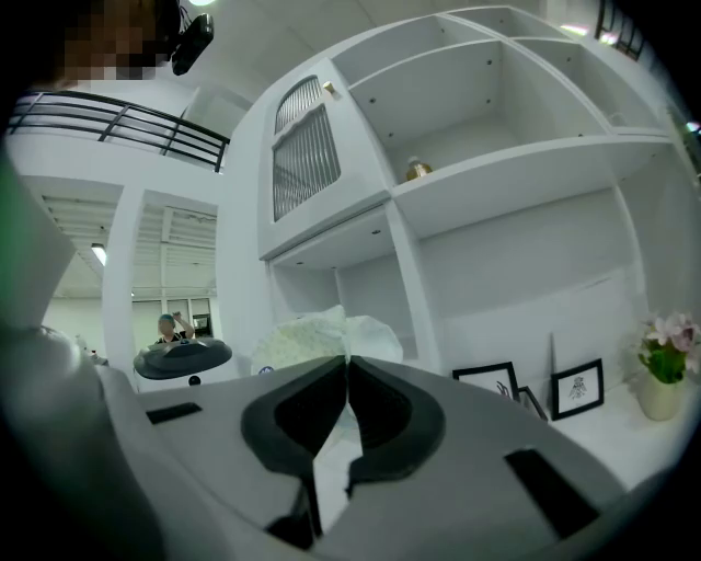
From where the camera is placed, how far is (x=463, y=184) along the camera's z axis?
188 millimetres

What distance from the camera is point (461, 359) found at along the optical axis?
13.68 inches

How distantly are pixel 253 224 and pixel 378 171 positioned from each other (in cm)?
96.3

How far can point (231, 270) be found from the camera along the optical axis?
1064 mm

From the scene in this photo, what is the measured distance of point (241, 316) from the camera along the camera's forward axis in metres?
0.955

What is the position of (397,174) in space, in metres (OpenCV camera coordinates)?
(0.134, -0.303, 0.434)

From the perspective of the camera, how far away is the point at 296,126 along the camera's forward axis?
1.030 feet

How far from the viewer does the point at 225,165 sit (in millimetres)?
1506

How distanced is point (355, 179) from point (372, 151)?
4.9 centimetres

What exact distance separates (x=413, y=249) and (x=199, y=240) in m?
3.280

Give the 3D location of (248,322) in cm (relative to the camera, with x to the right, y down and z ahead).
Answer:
(-63.5, 27.7, 90.2)

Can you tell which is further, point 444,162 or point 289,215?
point 444,162

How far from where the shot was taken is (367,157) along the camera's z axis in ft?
0.687

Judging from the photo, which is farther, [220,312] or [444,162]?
[220,312]

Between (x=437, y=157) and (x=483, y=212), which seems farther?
(x=437, y=157)

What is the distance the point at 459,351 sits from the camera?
1.159 ft

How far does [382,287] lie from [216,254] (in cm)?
166.1

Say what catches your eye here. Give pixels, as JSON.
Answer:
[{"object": "pack", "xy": [319, 338]}]
